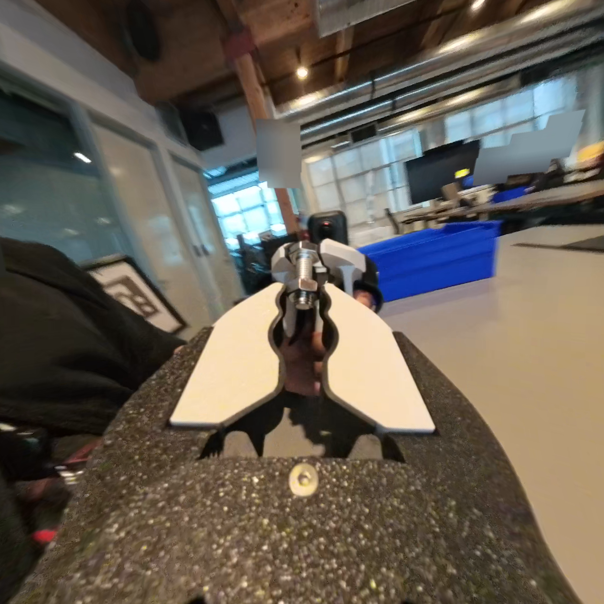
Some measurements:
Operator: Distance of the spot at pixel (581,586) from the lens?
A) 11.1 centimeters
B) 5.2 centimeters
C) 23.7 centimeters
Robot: A) 11.1 centimeters
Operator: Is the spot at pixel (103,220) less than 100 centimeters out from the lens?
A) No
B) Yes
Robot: A) No
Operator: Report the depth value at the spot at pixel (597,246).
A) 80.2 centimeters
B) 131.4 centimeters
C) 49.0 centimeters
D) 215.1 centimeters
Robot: C) 49.0 centimeters
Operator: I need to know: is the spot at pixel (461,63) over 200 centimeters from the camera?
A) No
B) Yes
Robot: B) Yes
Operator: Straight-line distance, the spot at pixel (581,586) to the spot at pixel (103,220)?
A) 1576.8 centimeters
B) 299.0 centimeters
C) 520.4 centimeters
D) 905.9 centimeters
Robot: B) 299.0 centimeters
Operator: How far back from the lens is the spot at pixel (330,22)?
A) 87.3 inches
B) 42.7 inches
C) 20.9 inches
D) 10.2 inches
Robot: A) 87.3 inches
